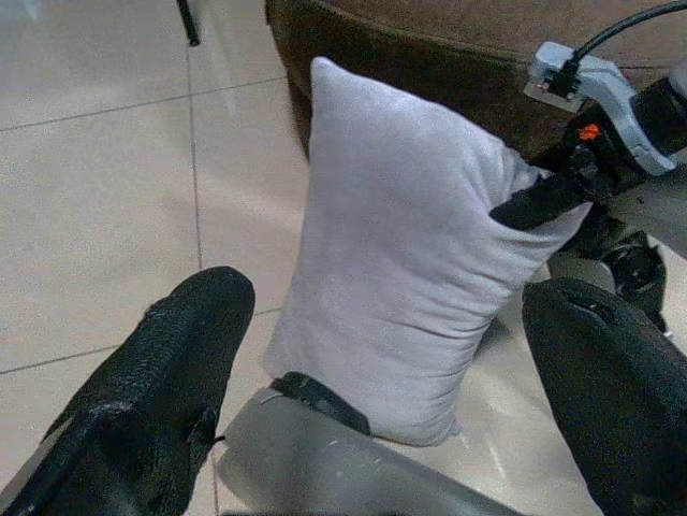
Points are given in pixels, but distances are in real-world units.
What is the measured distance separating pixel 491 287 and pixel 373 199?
0.134 metres

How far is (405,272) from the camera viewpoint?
1.370 ft

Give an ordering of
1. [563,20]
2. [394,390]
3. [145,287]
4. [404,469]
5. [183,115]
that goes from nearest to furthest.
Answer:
[404,469]
[563,20]
[394,390]
[145,287]
[183,115]

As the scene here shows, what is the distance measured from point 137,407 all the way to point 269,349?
543mm

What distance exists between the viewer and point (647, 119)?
0.264 m

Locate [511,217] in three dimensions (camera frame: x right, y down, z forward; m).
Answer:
(0.129, -0.035, 0.348)

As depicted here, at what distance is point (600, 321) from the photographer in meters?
0.075

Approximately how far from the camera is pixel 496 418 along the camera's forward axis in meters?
0.553

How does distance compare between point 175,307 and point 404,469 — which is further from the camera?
point 404,469

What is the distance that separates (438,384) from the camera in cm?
46.8

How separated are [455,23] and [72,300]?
64.6cm

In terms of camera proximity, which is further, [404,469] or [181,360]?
[404,469]

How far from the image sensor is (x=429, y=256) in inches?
15.70

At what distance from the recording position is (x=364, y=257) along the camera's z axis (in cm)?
43.3

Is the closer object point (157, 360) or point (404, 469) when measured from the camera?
point (157, 360)

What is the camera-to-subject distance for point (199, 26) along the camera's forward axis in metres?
1.006

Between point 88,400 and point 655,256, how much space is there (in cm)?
47.6

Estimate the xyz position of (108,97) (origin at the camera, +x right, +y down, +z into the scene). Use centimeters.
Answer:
(-50.0, -33.9, 88.3)

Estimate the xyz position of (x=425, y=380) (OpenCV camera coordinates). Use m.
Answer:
(0.080, 0.127, 0.466)

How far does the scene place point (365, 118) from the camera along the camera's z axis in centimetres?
37.8

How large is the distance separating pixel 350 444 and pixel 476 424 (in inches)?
15.38

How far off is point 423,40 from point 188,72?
0.689 meters

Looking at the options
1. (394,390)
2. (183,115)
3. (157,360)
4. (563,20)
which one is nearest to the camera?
(157,360)
